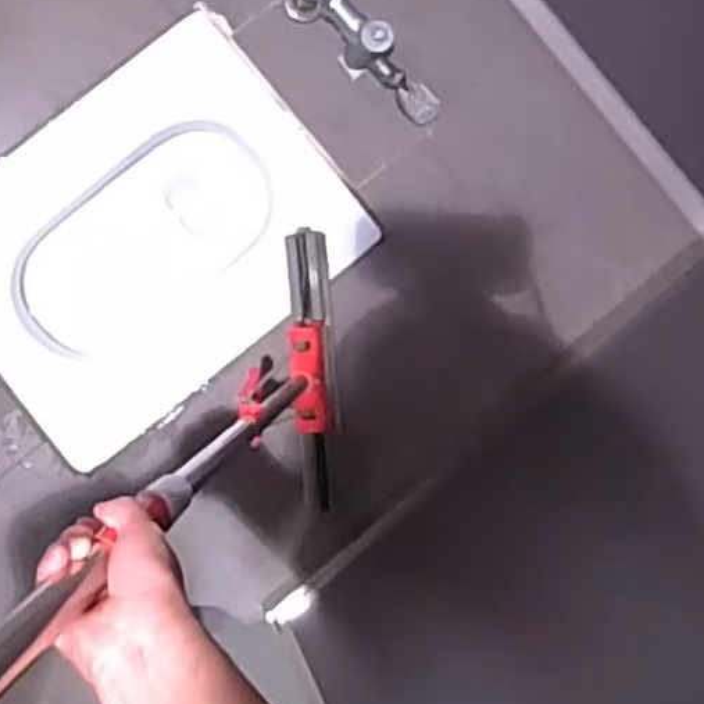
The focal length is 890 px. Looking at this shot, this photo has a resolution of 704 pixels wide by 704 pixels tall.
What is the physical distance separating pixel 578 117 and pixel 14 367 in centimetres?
85.2

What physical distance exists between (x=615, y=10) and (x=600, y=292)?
0.39m

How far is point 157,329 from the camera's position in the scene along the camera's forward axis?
1249 millimetres

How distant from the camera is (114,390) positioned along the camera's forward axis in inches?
48.44

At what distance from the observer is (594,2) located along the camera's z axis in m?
1.21

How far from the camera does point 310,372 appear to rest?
1148 mm

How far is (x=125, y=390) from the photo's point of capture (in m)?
1.23

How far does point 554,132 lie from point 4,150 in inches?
30.21

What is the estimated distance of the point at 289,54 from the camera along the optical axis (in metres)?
1.24

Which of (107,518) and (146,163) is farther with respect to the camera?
(146,163)

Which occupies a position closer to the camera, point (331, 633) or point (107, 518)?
point (107, 518)

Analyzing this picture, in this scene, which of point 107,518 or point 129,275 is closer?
point 107,518

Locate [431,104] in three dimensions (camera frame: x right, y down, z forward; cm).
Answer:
(10.2, -33.5, 121.9)

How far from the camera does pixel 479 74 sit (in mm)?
1274

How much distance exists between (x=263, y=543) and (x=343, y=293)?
0.37 m

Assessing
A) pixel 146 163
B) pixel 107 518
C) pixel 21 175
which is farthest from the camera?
pixel 146 163

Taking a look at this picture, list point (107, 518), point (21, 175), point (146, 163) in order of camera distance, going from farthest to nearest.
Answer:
point (146, 163)
point (21, 175)
point (107, 518)

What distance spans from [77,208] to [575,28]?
0.72 metres

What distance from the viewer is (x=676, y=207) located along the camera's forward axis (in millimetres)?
1348

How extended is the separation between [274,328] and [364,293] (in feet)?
0.45

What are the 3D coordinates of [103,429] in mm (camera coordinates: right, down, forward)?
(-345, 107, 1219)

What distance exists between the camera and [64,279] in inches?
47.84

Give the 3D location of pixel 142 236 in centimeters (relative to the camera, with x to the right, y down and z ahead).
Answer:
(-30.5, -16.8, 126.5)
